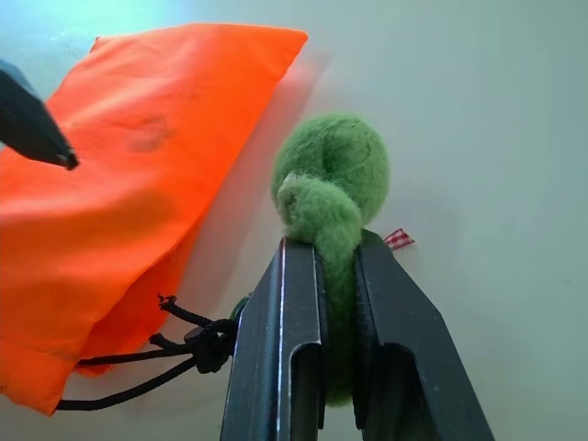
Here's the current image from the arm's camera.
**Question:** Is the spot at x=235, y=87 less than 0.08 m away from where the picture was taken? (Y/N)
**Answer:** N

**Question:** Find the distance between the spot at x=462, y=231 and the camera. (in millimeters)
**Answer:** I'd estimate 134 mm.

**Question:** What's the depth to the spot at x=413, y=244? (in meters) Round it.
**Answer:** Looks like 0.14 m.

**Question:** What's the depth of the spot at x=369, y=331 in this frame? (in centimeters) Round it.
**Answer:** 6 cm.

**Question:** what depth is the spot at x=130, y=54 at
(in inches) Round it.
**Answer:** Around 8 in.

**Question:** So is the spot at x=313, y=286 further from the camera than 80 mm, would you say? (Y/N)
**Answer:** N

